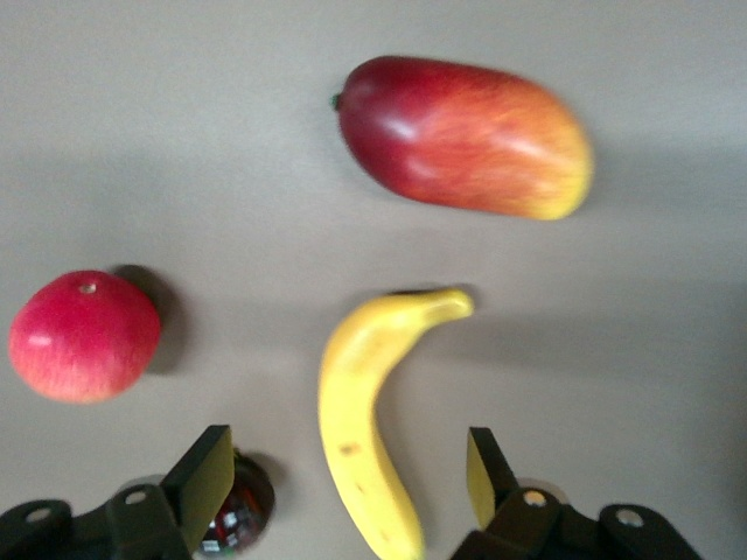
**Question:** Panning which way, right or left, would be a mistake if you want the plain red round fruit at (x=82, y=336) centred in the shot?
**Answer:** right

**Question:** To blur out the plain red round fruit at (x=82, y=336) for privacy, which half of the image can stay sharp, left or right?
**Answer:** right

